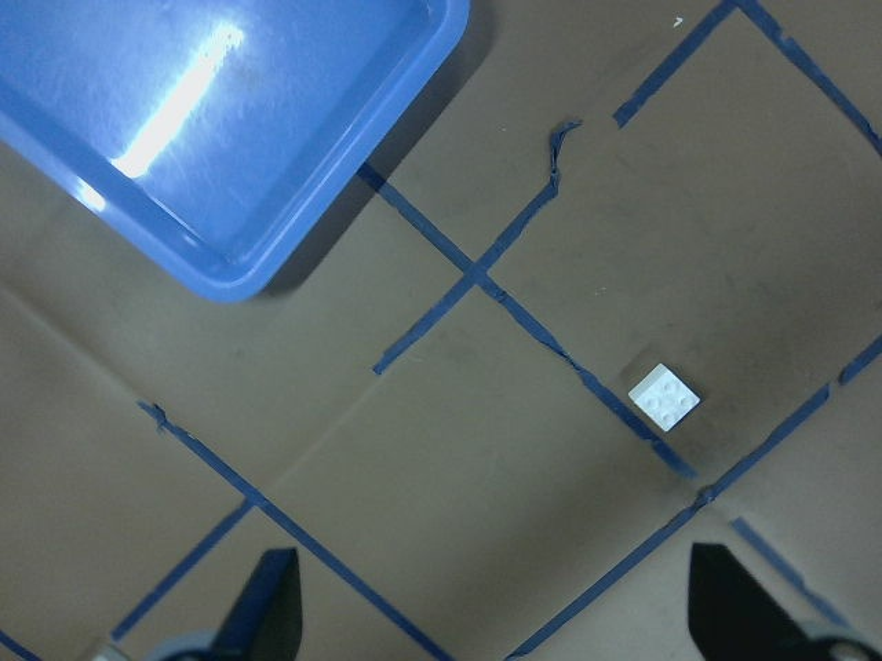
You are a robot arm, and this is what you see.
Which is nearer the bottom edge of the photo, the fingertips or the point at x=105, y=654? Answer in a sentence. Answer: The point at x=105, y=654 is closer to the bottom edge than the fingertips.
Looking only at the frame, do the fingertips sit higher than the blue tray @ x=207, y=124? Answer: No.
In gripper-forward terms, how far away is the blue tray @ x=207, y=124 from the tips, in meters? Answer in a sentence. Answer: The blue tray @ x=207, y=124 lies ahead of the gripper tips, along the gripper axis, by 0.287 m.
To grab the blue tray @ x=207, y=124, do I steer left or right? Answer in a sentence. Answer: To reach the blue tray @ x=207, y=124, the hand has to go left.
